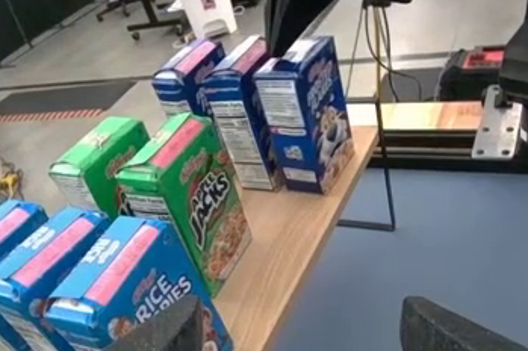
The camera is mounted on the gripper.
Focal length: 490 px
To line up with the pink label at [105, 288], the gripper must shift left.
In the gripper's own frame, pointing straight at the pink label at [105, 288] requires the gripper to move down.
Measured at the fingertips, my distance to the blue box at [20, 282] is 8.4 inches.
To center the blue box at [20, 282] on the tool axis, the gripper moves 5.6 inches to the left and 2.5 inches down.
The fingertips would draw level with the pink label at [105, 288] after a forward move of 4.9 inches.
